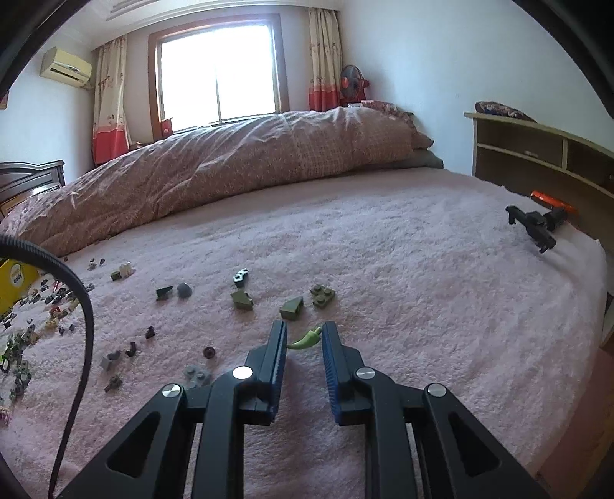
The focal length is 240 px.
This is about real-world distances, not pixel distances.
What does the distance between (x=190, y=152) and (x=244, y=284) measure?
1.674 ft

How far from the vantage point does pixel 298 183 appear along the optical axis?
0.47 meters

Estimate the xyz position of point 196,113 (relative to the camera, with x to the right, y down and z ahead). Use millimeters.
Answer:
(-1227, -1759, 2102)

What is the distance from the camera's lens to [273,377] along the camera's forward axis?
2.87 inches

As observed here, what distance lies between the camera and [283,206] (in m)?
0.35

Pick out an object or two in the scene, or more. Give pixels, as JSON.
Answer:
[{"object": "black cable", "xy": [88, 320]}, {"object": "wooden headboard shelf", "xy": [538, 154]}]

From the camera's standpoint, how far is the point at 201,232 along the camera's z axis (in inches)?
12.07

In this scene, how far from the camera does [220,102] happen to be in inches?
84.27

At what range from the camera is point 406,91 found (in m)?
1.48

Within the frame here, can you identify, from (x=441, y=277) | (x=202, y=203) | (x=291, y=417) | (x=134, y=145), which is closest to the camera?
(x=291, y=417)

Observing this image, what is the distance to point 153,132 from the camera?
6.344ft

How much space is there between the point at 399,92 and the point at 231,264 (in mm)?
2269

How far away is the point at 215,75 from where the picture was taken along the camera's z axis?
1934 millimetres

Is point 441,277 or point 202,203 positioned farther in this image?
point 202,203

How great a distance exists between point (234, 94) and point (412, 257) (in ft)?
9.63

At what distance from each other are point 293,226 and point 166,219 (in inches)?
11.68

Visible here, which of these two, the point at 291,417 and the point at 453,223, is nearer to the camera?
the point at 291,417

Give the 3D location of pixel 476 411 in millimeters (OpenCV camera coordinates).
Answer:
(82, 69, 72)
